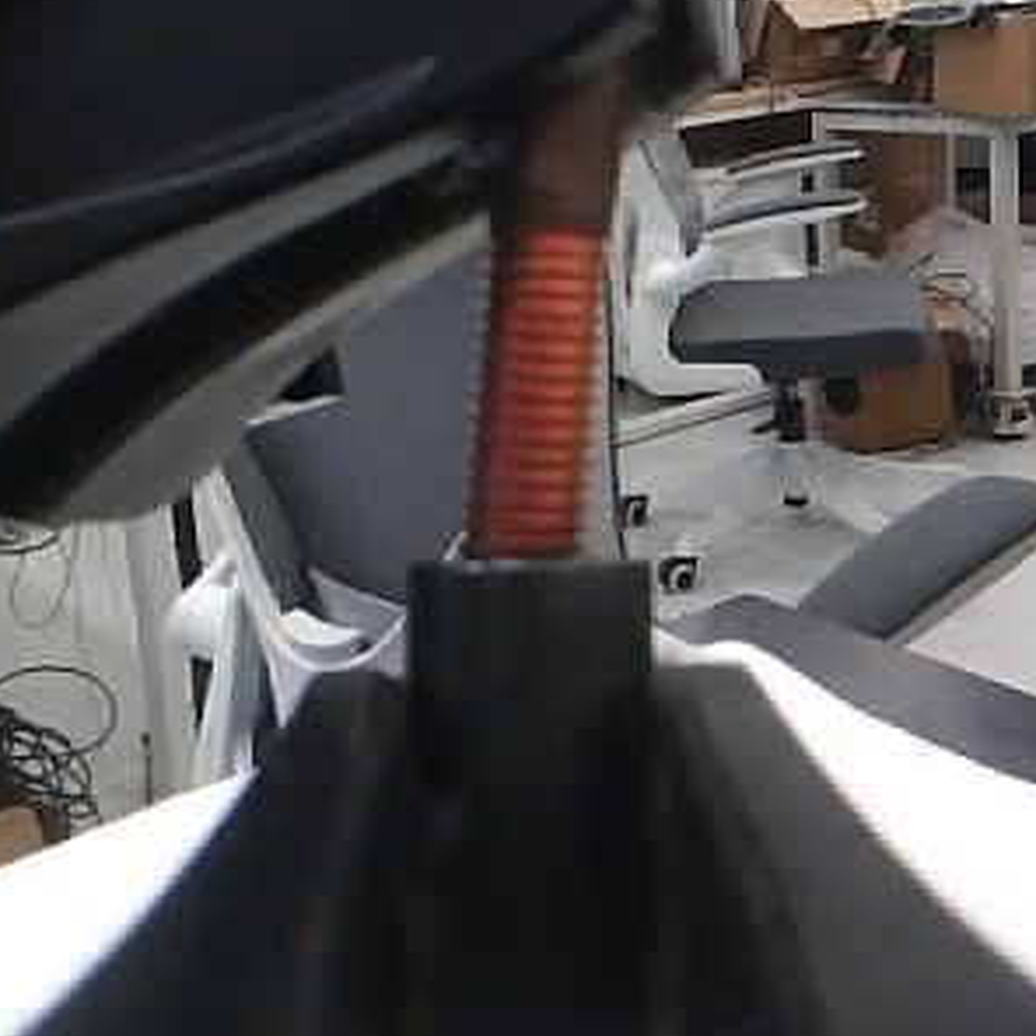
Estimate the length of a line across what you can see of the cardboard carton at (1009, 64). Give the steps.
Physical size ≈ 19.9 cm
Edge pixels: (1009, 12), (1009, 117)
Size in the image = 117 - 12 = 105 px
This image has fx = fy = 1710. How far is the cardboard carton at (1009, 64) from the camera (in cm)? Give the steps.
Depth = focal length × physical size / size in the image = 1710 × 19.9 / 105 = 324.1 cm
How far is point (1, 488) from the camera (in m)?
0.145
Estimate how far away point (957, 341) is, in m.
3.481
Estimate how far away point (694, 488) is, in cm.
324.4
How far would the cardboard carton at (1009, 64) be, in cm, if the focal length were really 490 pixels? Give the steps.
Depth = focal length × physical size / size in the image = 490 × 19.9 / 105 = 92.9 cm
